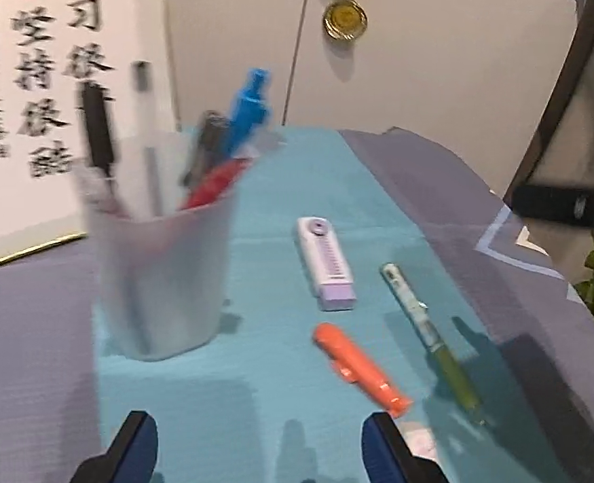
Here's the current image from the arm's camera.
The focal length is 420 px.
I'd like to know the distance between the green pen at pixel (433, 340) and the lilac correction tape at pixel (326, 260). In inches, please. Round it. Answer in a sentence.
The distance separating the green pen at pixel (433, 340) and the lilac correction tape at pixel (326, 260) is roughly 3 inches.
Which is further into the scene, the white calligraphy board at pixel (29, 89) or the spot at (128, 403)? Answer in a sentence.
Of the white calligraphy board at pixel (29, 89) and the spot at (128, 403), the camera is farther from the white calligraphy board at pixel (29, 89).
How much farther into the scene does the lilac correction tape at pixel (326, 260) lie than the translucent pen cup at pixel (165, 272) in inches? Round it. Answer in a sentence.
The distance from the camera to the lilac correction tape at pixel (326, 260) exceeds that to the translucent pen cup at pixel (165, 272) by 4 inches.
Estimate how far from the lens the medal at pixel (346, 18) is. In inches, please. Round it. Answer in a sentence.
The range from the camera to the medal at pixel (346, 18) is 21 inches.
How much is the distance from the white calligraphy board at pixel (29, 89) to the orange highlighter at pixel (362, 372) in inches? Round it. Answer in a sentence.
The vector from the white calligraphy board at pixel (29, 89) to the orange highlighter at pixel (362, 372) has a length of 11 inches.
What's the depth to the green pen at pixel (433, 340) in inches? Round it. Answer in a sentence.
The depth of the green pen at pixel (433, 340) is 10 inches.
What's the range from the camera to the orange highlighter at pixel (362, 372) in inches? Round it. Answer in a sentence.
The distance between the lens and the orange highlighter at pixel (362, 372) is 8 inches.
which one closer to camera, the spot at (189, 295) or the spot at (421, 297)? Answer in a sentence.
Of the spot at (189, 295) and the spot at (421, 297), the shallower in depth is the spot at (189, 295).
